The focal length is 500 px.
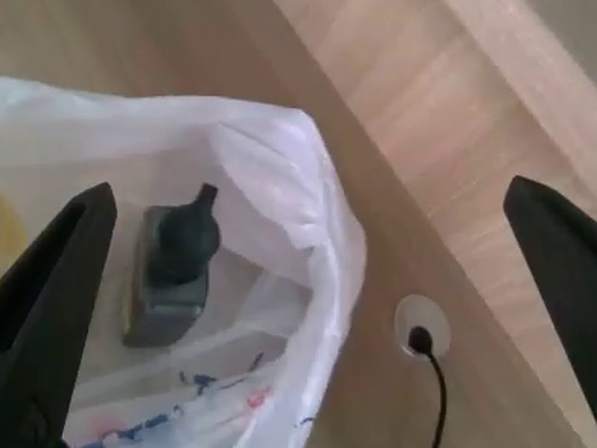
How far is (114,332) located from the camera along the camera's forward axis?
1.049 feet

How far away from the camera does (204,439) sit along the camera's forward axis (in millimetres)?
294

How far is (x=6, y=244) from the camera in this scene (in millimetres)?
197

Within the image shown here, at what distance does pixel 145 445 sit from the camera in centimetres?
28.8

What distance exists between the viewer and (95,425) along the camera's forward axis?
11.51 inches

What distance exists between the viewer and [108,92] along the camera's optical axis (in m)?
0.364

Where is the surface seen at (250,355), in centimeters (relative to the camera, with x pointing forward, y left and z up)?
(34.3, 3.4, -9.1)

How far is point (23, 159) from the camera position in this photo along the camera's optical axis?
0.824 ft

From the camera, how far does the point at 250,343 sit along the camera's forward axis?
1.139 ft

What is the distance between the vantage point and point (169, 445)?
0.291 m
